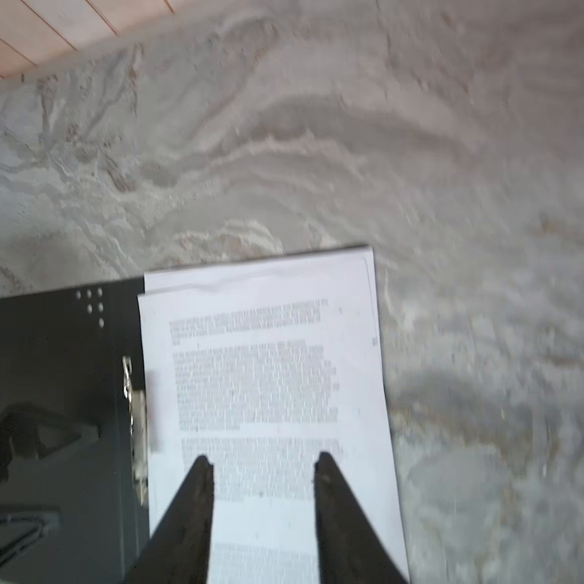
How far are the fingers' ends from the paper at (x=260, y=335)?
1. 0.18 meters
2. 0.37 meters
=> 1. 0.18 meters
